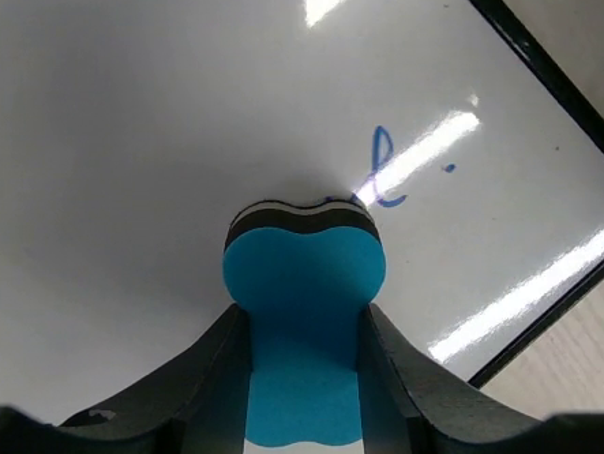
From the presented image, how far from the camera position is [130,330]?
0.526ft

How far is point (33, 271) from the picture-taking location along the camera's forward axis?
14.9 centimetres

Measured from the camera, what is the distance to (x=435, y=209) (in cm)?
15.3

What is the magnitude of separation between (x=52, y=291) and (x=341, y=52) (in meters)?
0.103

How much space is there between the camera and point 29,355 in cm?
16.0

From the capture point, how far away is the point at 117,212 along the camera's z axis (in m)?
0.144

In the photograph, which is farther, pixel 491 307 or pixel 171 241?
pixel 491 307

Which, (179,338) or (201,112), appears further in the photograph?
(179,338)

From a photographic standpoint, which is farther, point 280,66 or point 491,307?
point 491,307

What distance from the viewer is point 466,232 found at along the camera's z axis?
0.158 m

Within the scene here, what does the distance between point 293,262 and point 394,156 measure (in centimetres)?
4.1

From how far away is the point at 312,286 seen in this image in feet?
0.440

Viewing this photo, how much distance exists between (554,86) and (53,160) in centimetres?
13.1

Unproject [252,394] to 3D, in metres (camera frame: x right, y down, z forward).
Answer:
(-0.014, 0.047, 0.148)

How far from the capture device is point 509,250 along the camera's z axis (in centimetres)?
16.2

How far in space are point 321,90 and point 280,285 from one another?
5.0 centimetres

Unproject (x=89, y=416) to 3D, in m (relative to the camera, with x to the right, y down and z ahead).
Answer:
(-0.030, 0.027, 0.075)

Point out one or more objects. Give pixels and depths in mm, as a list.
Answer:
- blue eraser (304,274): 133 mm
- small blue scrawl (378,164): 145 mm
